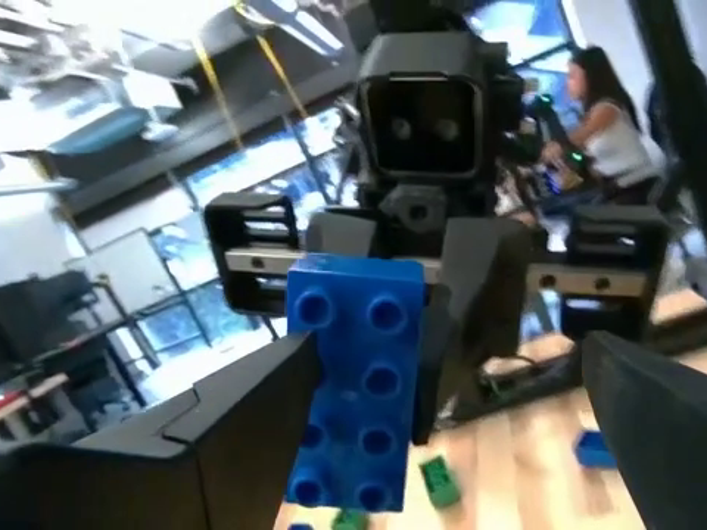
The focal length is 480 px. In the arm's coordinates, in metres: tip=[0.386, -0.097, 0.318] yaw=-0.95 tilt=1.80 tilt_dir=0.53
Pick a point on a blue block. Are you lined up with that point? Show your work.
Blue block: at (354, 295)
Going straight down, the gripper lands at: (453, 352)
Error right in the image ≈ -0.016 m
Error up in the image ≈ 0.002 m
Image right, in the arm's axes = (cos(yaw), sin(yaw)) = (cos(-0.95), sin(-0.95)) = (0.582, -0.813)
Image up, in the arm's axes = (-sin(yaw), cos(yaw)) = (0.813, 0.582)
Move = error right * image right + error up * image up = -0.016 * (0.582, -0.813) + 0.002 * (0.813, 0.582) = (-0.008, 0.014) m
Target = tip + move = (0.386, -0.097) + (-0.008, 0.014) = (0.378, -0.083) m
Distance to move = sqrt((-0.008)^2 + 0.014^2) = 0.016 m
Lined up (within 0.02 m)? 0.016 < 0.02, so yes
